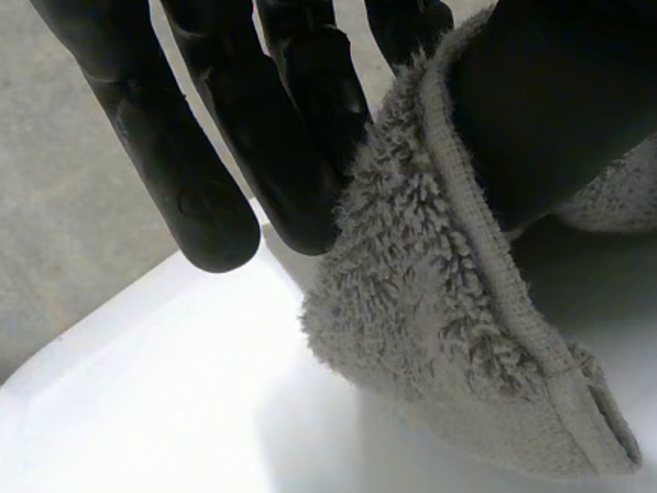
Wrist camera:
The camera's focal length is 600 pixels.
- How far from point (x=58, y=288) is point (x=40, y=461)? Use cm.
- Approx. 28.1 cm.
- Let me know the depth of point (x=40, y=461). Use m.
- Approx. 0.385 m.
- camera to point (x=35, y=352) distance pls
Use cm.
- Approx. 63.7 cm.
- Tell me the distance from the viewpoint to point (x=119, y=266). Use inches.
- Approx. 25.3 in.
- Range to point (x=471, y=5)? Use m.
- Approx. 0.679 m.
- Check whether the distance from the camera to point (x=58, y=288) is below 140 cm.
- Yes.
